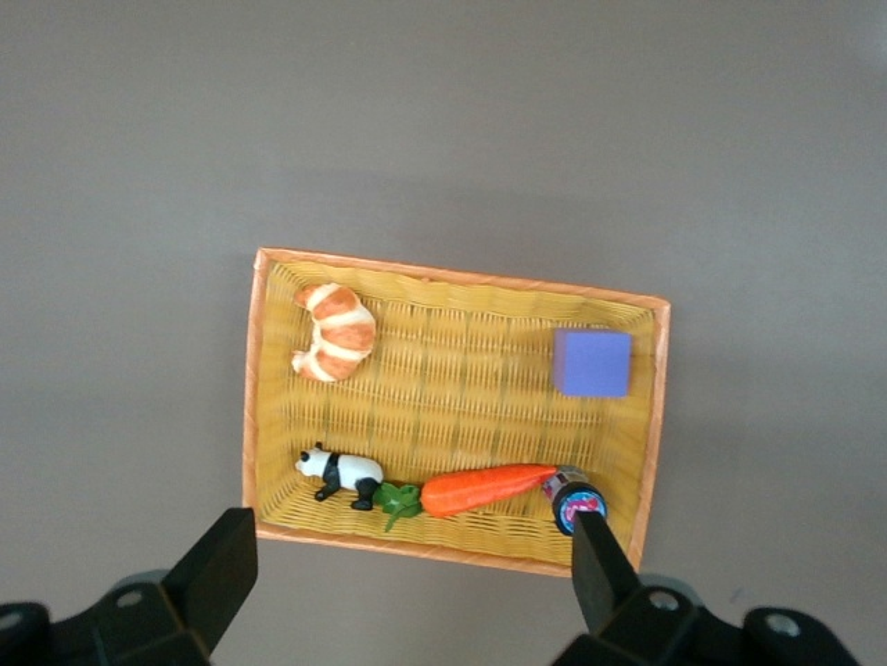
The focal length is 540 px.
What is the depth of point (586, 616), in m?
0.135
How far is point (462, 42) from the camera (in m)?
0.546
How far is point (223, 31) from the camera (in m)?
0.548
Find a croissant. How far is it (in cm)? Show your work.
Pixel: (343, 336)
Endpoints: (331, 381), (337, 284)
Size in pixels = √((337 − 331)² + (381 − 284)²) = 97 px
Physical size ≈ 9.6 cm
Depth = focal length × physical size ÷ size in pixels = 540 × 9.6 ÷ 97 = 53.4 cm
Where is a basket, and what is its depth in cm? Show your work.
Pixel: (453, 391)
Endpoints: (245, 390), (657, 441)
Size in pixels = √((657 − 245)² + (441 − 390)²) = 415 px
Physical size ≈ 39.7 cm
Depth = focal length × physical size ÷ size in pixels = 540 × 39.7 ÷ 415 = 51.7 cm
